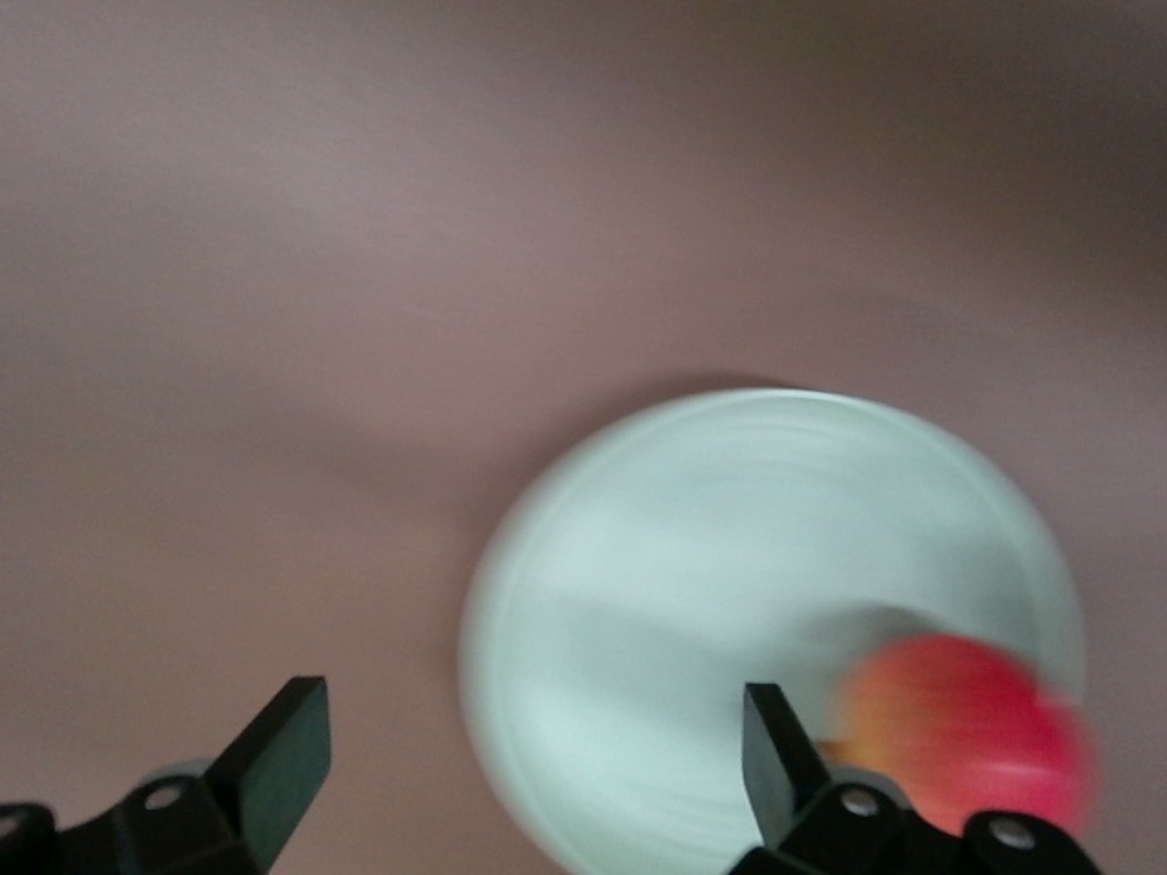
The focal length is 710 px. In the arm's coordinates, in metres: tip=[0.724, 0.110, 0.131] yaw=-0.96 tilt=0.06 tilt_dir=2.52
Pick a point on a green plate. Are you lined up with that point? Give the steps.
Green plate: at (693, 586)
Where the gripper would land: (574, 549)
Offset right in the image ≈ 0.048 m
Offset up in the image ≈ -0.017 m
Image right, in the arm's axes = (cos(yaw), sin(yaw)) = (cos(-0.96), sin(-0.96)) = (0.574, -0.819)
Image up, in the arm's axes = (-sin(yaw), cos(yaw)) = (0.819, 0.574)
Move = offset right × image right + offset up × image up = 0.048 × (0.574, -0.819) + (-0.017) × (0.819, 0.574) = (0.014, -0.049) m
Goal = tip + move = (0.724, 0.110) + (0.014, -0.049) = (0.738, 0.061) m
Length of the move = √(0.014² + (-0.049)²) = 0.051 m
Lined up (within 0.02 m)? 0.051 ≥ 0.02, so no
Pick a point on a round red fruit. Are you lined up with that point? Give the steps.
Round red fruit: at (967, 730)
Where the gripper would land: (574, 549)
Offset right in the image ≈ 0.132 m
Offset up in the image ≈ -0.047 m
Image right, in the arm's axes = (cos(yaw), sin(yaw)) = (cos(-0.96), sin(-0.96)) = (0.574, -0.819)
Image up, in the arm's axes = (-sin(yaw), cos(yaw)) = (0.819, 0.574)
Move = offset right × image right + offset up × image up = 0.132 × (0.574, -0.819) + (-0.047) × (0.819, 0.574) = (0.037, -0.135) m
Goal = tip + move = (0.724, 0.110) + (0.037, -0.135) = (0.761, -0.025) m
Length of the move = √(0.037² + (-0.135)²) = 0.140 m
Lined up (within 0.02 m)? 0.140 ≥ 0.02, so no
